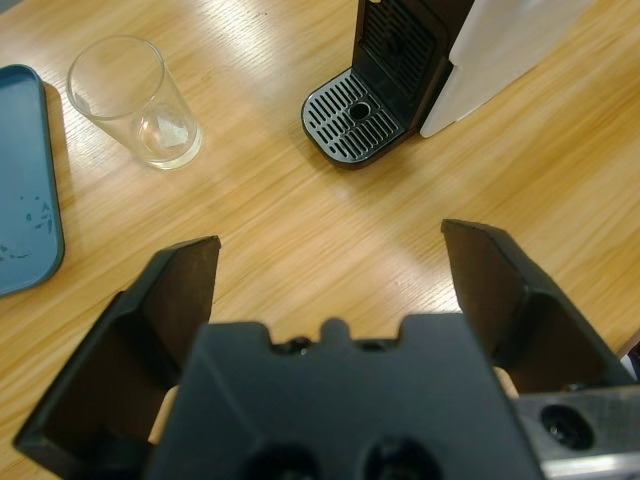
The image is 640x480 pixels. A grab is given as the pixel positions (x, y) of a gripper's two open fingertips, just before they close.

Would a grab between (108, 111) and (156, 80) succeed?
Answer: No

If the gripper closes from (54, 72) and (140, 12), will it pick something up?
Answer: No

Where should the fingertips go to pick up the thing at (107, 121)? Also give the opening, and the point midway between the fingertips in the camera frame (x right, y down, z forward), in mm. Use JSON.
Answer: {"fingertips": [[83, 127], [175, 62]], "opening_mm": 90, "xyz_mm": [-158, -133, 237]}

